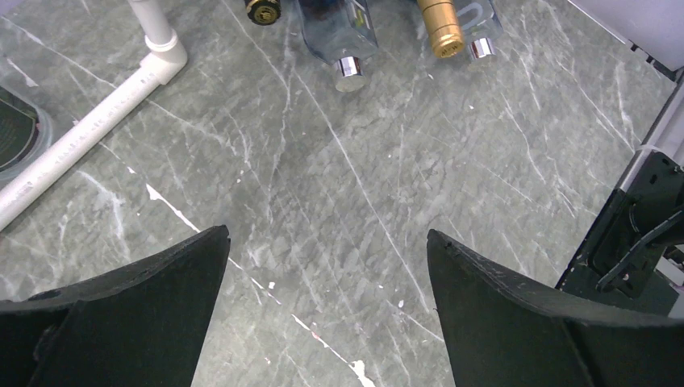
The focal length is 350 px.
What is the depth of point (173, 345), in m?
0.102
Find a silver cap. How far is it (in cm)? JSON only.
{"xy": [350, 80], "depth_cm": 35.9}
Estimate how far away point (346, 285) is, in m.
0.382
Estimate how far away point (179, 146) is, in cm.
39.6
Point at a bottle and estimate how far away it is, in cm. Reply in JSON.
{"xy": [338, 32], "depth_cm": 34.2}
